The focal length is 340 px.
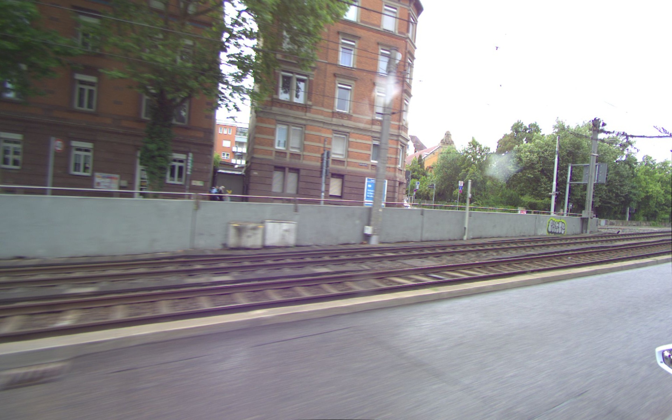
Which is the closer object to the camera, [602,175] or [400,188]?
[400,188]

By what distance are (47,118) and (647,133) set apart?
37580 mm

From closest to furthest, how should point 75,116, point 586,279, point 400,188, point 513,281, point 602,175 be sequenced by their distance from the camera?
point 513,281 → point 586,279 → point 75,116 → point 400,188 → point 602,175

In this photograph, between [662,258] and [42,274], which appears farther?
[662,258]

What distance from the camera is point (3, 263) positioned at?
8200 millimetres

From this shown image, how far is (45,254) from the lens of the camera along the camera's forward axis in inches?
369

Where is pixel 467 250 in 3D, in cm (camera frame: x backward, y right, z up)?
(-1277, 477, -134)

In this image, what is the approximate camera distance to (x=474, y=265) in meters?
10.4

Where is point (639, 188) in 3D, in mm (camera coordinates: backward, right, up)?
(-62877, 54954, 4305)

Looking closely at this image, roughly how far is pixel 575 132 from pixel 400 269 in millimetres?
46896

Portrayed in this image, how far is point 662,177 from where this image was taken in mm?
70536

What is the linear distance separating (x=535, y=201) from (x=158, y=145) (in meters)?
52.4

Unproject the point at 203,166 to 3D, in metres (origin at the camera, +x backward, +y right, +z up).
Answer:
(-23.17, -9.09, 3.01)

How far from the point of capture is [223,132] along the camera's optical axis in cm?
7881

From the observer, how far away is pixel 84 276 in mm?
7064

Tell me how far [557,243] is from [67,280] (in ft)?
60.7

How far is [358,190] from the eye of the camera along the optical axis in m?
26.9

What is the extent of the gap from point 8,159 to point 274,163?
15244 mm

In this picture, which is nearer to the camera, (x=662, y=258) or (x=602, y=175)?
(x=662, y=258)

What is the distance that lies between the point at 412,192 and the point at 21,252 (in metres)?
60.9

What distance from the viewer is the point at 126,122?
21.6 meters

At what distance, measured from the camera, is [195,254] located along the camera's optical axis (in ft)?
33.4

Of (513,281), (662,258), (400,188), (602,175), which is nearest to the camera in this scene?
(513,281)
